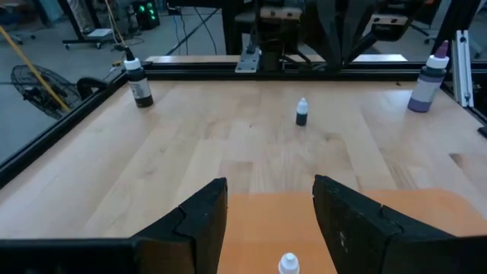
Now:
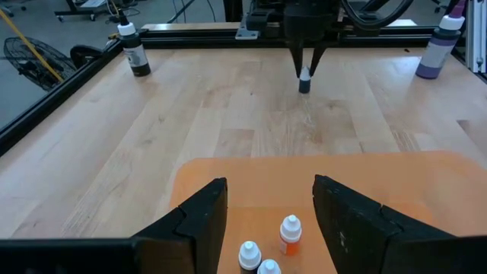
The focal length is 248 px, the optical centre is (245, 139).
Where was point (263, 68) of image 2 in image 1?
[262, 101]
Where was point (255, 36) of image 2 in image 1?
[254, 70]
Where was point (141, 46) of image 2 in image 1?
[145, 79]
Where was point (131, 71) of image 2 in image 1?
[134, 103]
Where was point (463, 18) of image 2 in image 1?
[447, 58]
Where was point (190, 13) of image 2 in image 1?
[192, 42]
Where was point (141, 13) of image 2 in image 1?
[145, 41]
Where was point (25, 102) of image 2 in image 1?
[27, 126]
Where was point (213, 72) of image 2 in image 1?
[214, 104]
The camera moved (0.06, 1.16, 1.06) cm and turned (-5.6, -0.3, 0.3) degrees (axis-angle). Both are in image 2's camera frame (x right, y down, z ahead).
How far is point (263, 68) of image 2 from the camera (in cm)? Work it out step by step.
Match in image 1: (262, 101)
Lens distortion: small
Corrected for the turn = (262, 101) rotated by (5.6, 0.3, -0.3) degrees = (263, 76)
Disparity in y = 76 − 68 = 8 px, too small to triangulate
Depth ≈ 48.3 cm
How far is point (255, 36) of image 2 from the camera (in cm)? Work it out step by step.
Match in image 1: (254, 70)
Lens distortion: small
Corrected for the turn = (254, 70) rotated by (5.6, 0.3, -0.3) degrees = (255, 43)
Disparity in y = 43 − 36 = 7 px, too small to triangulate
Depth ≈ 55.1 cm
